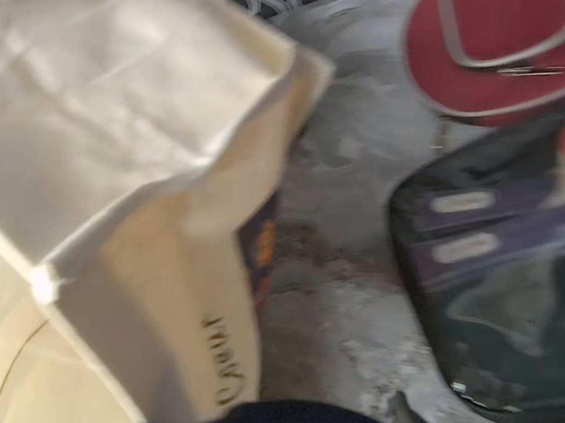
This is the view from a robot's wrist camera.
Give the depth of the point at (402,338) relative to the camera. Answer in meters. Format: JSON
Answer: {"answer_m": 0.338}
Estimate depth: the point at (101,100). Answer in meters. Format: JSON
Answer: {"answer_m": 0.177}
Tell me how far into the scene the point at (559,139) sits, measured from the camera. Answer in meters. Format: JSON
Answer: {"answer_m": 0.320}
For this image, is the camera closer to the point at (475,104) or not, when compared with the point at (331,142)? Format: JSON
Answer: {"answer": true}
